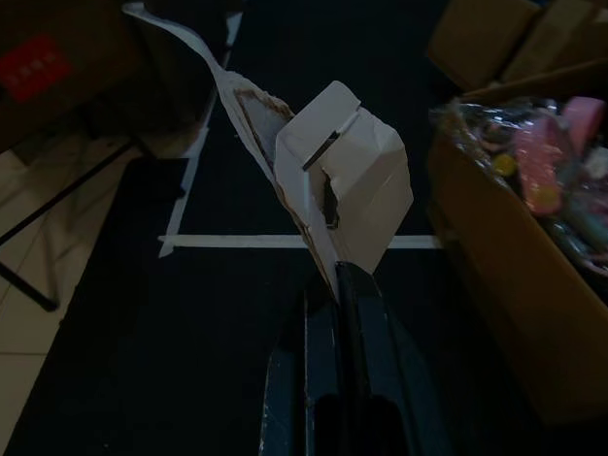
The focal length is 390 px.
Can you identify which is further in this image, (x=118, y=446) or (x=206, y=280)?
(x=206, y=280)

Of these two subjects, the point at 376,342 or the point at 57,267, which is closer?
the point at 376,342

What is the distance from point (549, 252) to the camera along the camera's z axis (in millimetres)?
530

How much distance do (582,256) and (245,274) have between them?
0.641 metres

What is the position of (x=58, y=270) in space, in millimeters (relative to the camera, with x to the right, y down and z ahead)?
(-606, 104, 987)

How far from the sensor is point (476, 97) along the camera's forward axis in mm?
677

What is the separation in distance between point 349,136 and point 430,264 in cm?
80.4

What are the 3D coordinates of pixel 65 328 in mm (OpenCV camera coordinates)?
(-532, 224, 894)

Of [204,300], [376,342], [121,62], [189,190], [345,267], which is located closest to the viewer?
[376,342]

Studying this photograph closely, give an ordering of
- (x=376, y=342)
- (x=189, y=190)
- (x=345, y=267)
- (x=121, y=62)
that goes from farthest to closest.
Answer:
1. (x=189, y=190)
2. (x=121, y=62)
3. (x=345, y=267)
4. (x=376, y=342)

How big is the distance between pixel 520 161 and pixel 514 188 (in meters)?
0.041

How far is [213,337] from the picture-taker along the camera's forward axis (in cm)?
84.0

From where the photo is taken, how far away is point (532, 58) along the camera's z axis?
2.957ft

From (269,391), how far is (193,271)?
0.902 meters

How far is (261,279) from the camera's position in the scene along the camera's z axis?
0.905m

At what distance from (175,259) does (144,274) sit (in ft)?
0.257

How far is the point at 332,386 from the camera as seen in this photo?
69 millimetres

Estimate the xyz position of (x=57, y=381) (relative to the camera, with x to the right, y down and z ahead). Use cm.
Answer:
(-50.8, 31.7, 82.8)

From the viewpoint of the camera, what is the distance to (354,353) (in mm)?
72

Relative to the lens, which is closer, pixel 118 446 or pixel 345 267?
pixel 345 267

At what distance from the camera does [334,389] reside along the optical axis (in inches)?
2.72

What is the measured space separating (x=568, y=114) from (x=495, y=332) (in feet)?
1.342

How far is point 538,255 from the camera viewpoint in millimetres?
551
